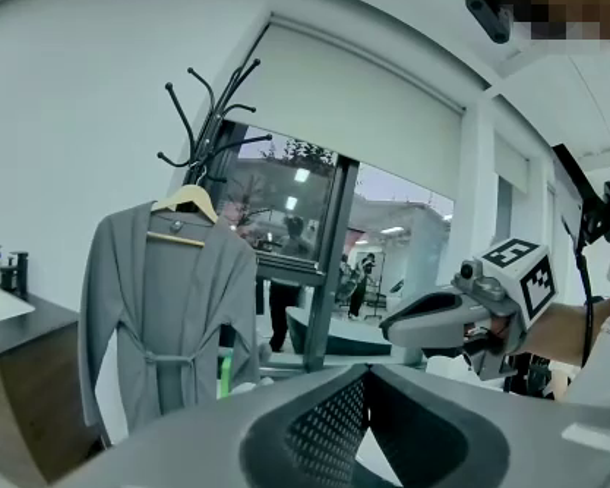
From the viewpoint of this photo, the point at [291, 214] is 125 centimeters away.
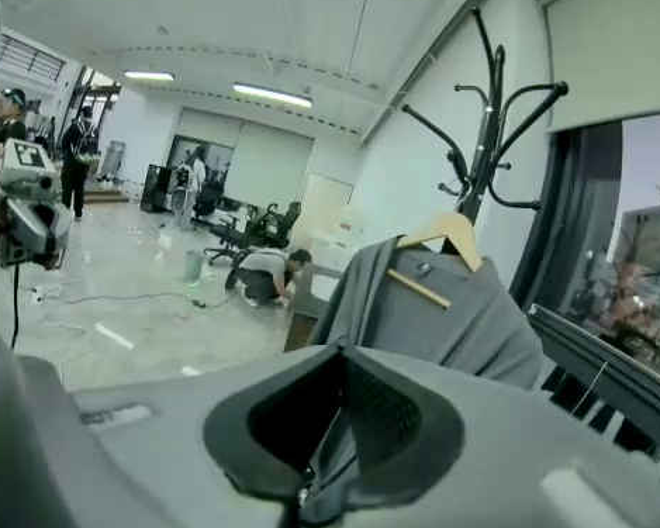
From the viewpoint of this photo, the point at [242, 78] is 264 centimeters away.
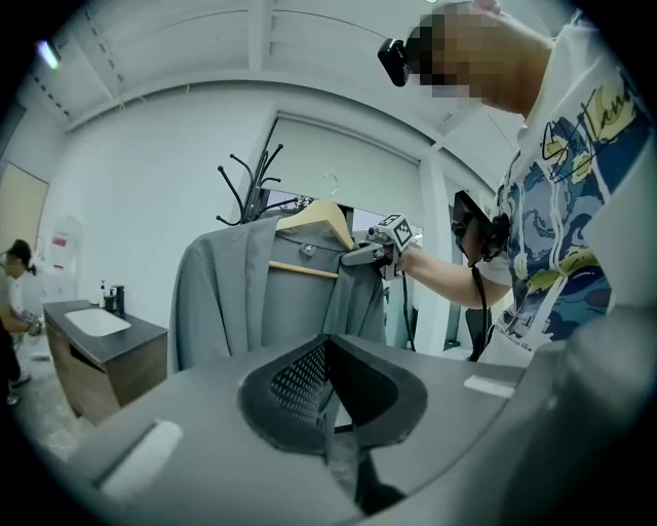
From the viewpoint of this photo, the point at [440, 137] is 112 centimeters away.
